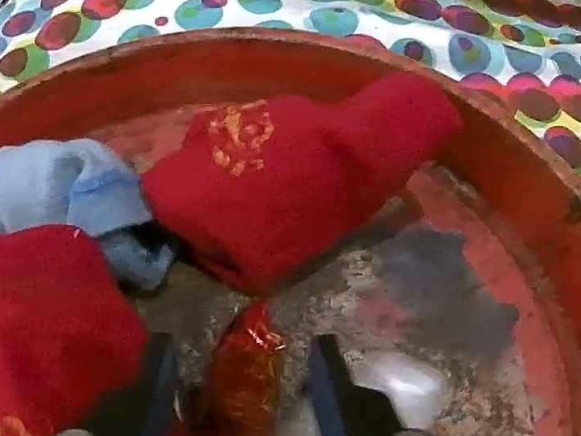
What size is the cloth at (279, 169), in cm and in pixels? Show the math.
Physical size ~ 9.7 cm
Opposite edges: (186, 239), (409, 74)
Apparent size = sqrt((409 - 186)**2 + (239 - 74)**2) = 277 px
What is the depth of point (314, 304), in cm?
18.5
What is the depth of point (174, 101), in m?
0.232
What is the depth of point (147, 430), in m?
0.086
